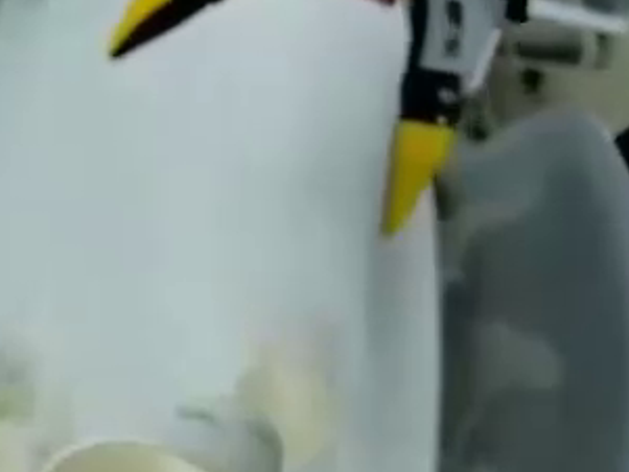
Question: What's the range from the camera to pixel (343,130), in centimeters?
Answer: 39.4 cm

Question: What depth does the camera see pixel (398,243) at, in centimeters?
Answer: 37.2 cm

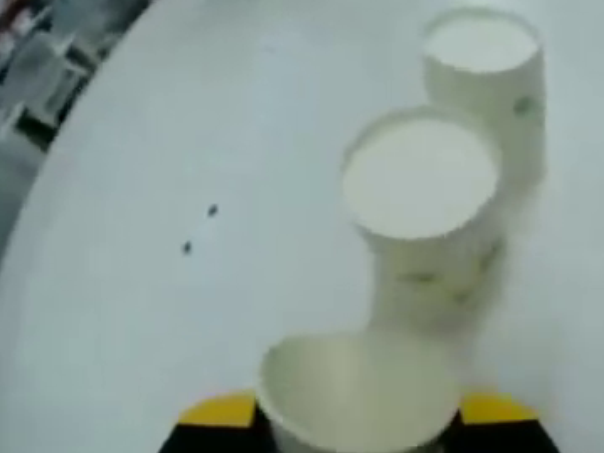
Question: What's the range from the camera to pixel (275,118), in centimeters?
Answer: 28.4 cm

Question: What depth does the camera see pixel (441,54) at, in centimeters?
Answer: 12.4 cm

